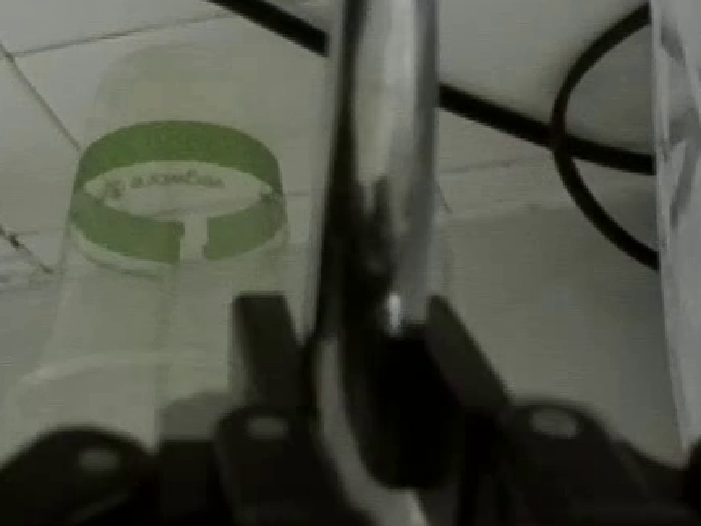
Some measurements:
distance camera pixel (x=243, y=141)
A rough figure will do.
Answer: Maybe 0.35 m.
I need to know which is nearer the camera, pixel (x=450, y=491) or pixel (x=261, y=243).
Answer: I'd say pixel (x=450, y=491).
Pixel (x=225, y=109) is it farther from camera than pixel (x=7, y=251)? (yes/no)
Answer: No.
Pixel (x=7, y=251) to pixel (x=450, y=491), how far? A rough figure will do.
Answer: roughly 0.37 m
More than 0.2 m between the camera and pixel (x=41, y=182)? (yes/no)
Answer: Yes.
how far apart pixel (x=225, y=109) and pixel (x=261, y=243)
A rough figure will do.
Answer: The distance is about 0.04 m.
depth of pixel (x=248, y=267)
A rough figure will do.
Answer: Roughly 0.36 m.
